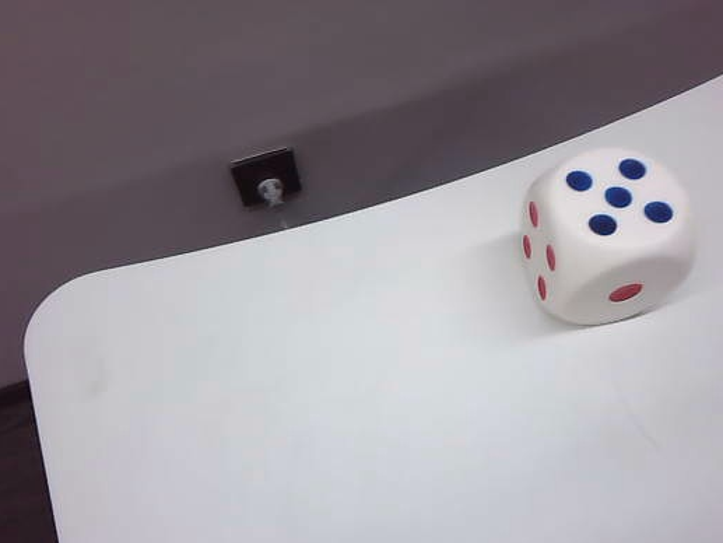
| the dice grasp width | 10.2 cm. |
